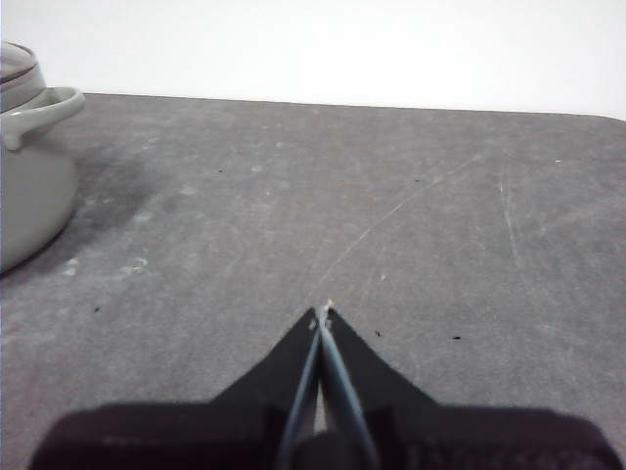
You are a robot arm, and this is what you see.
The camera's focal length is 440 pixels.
I want to know how far the point at <141, 252> is from the point at <249, 221>.
[1] 0.099 metres [2] 0.200 metres
=> 1
Is the point at <371, 37> in excess of 1 metre from the lens?
[1] No [2] Yes
=> 1
Find the real distance, not the image one, between the point at <371, 37> and the point at <21, 414>.
[1] 0.650 metres [2] 2.081 metres [3] 0.363 metres [4] 1.163 metres
=> 1
Let me know how far beyond the point at <21, 414> the point at <141, 252> sits along the viewing direction.
[1] 0.228 metres [2] 0.131 metres
=> 2
How far back from the lens is the point at <364, 352>?
[1] 0.215 metres [2] 0.100 metres [3] 0.047 metres
=> 2
